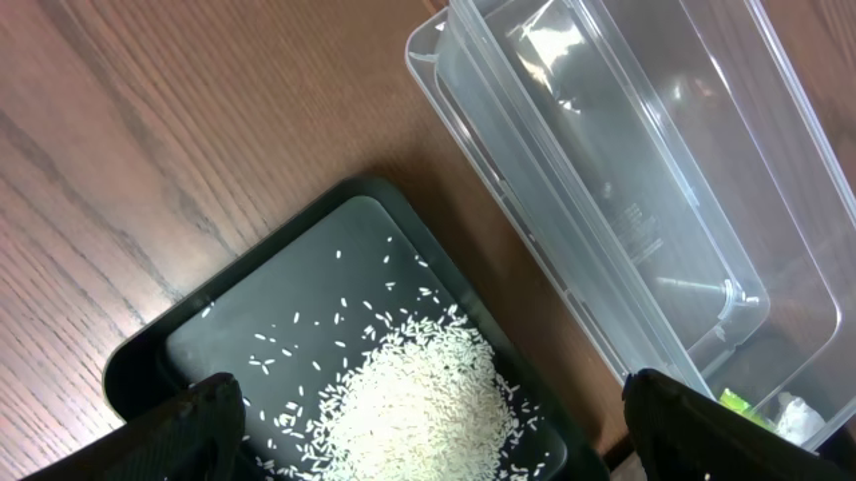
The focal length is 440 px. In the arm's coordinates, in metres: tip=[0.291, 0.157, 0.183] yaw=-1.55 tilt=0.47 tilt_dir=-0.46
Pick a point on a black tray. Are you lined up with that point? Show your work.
Black tray: pixel (361, 222)
Going straight down, the gripper lands at: (361, 281)
Error right in the image ≈ 0.000 m
Error up in the image ≈ 0.038 m
Image right, in the arm's axes = (cos(yaw), sin(yaw)) = (cos(-1.55), sin(-1.55)) = (0.021, -1.000)
Image up, in the arm's axes = (-sin(yaw), cos(yaw)) = (1.000, 0.021)
Move = error right × image right + error up × image up = 0.000 × (0.021, -1.000) + 0.038 × (1.000, 0.021) = (0.038, 0.001) m
New position = tip + move = (0.291, 0.157) + (0.038, 0.001) = (0.329, 0.158) m
Distance to move = √(0.038² + 0.001²) = 0.038 m
Lined up (within 0.02 m)? 0.038 ≥ 0.02, so no
